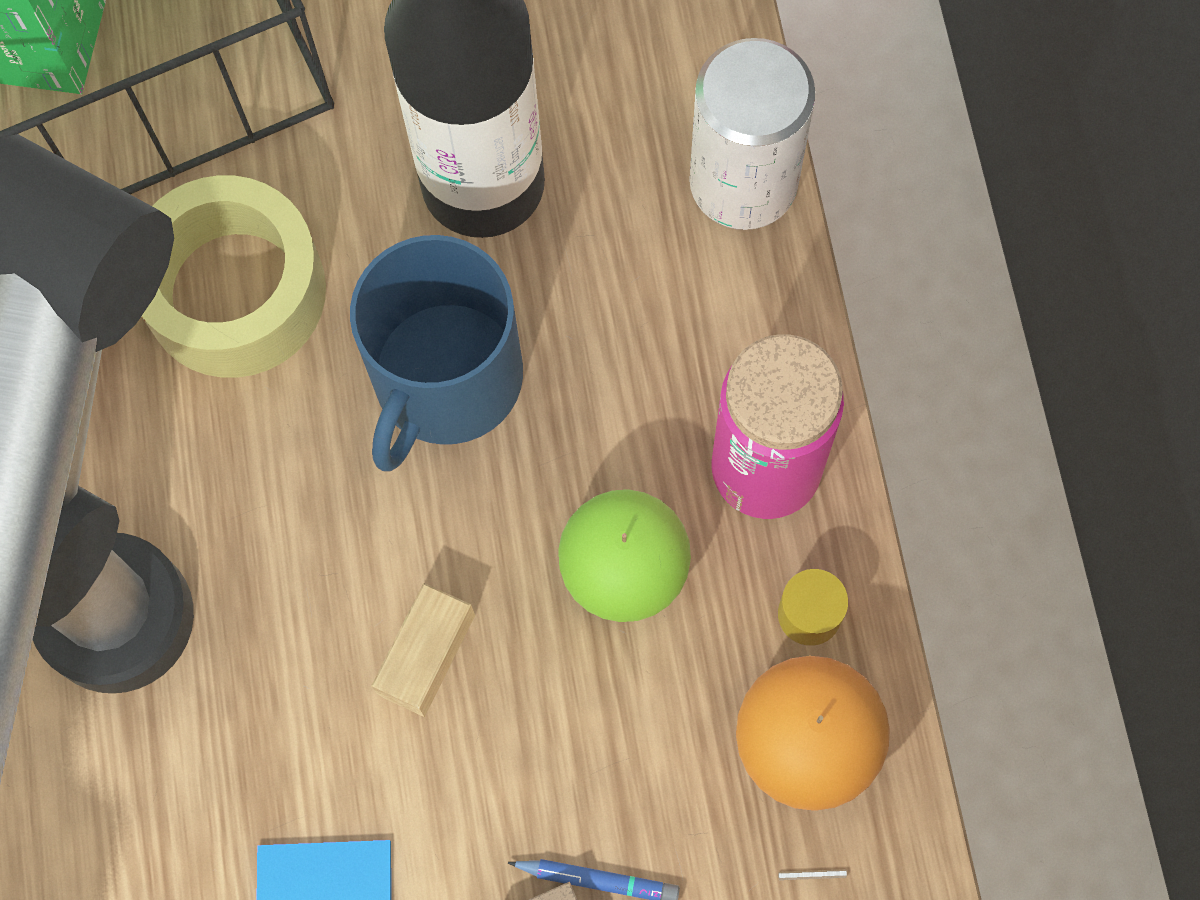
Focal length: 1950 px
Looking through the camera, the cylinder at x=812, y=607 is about 107.5 cm away.
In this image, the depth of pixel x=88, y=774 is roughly 108.7 cm.
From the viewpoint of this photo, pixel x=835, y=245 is 187.4 cm away.
